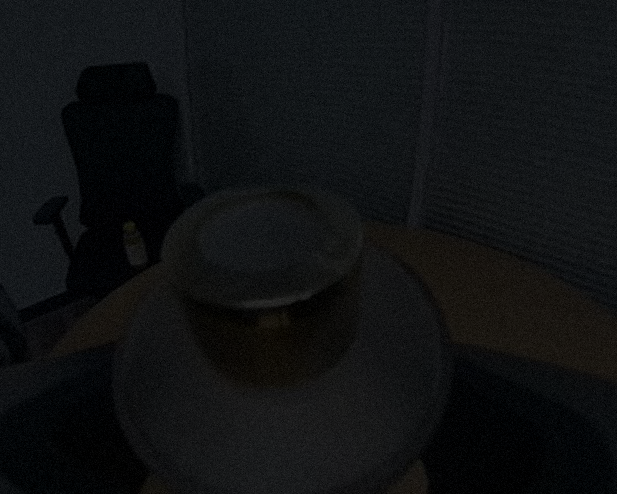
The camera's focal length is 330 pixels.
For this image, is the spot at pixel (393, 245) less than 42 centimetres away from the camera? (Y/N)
N
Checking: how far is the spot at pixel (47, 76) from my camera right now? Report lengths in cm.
102.6 centimetres
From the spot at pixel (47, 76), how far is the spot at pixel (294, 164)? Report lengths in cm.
111.8 centimetres
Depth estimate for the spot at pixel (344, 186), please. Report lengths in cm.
99.5 centimetres
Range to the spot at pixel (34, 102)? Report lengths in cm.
103.7 centimetres
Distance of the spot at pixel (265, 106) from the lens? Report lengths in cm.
106.0 centimetres
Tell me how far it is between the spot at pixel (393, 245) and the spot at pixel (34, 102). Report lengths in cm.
147.6 centimetres
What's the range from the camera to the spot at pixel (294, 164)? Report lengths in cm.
109.0 centimetres
